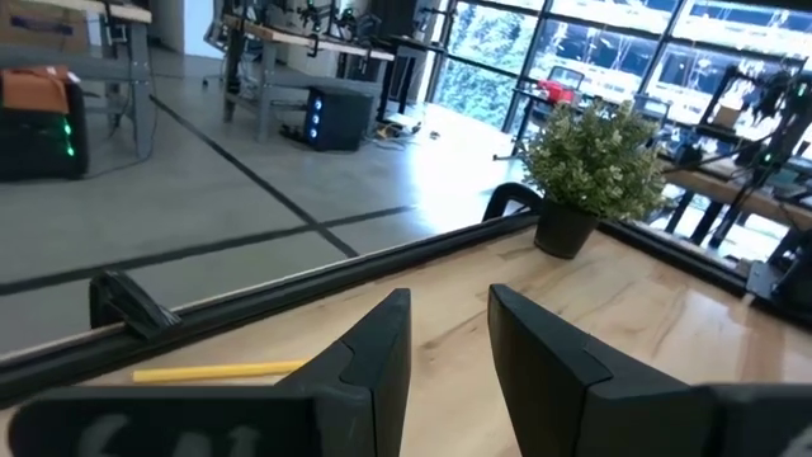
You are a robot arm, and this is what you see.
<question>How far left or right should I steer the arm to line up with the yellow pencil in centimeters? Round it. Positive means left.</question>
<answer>14</answer>
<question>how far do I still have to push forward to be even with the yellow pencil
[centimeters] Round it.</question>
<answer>13</answer>
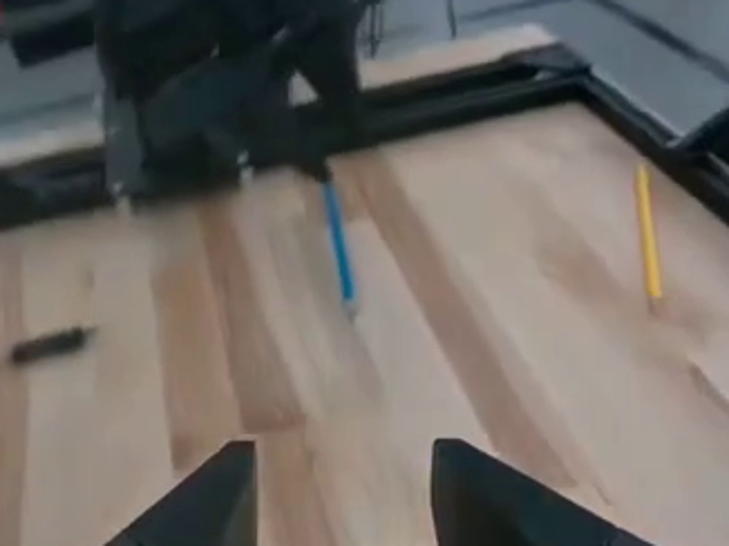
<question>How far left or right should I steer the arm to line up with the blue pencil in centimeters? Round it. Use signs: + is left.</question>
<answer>-4</answer>
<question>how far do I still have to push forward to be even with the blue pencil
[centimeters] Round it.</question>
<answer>42</answer>
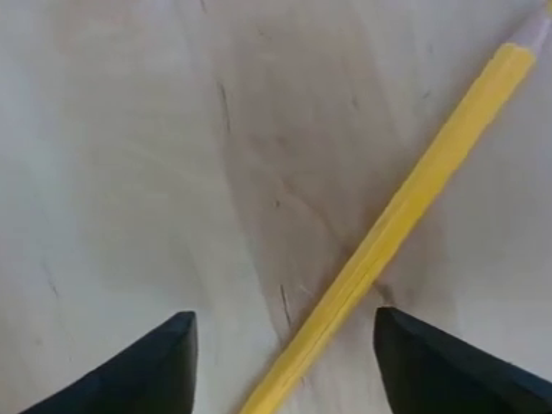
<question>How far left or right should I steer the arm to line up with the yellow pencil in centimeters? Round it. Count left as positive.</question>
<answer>-4</answer>
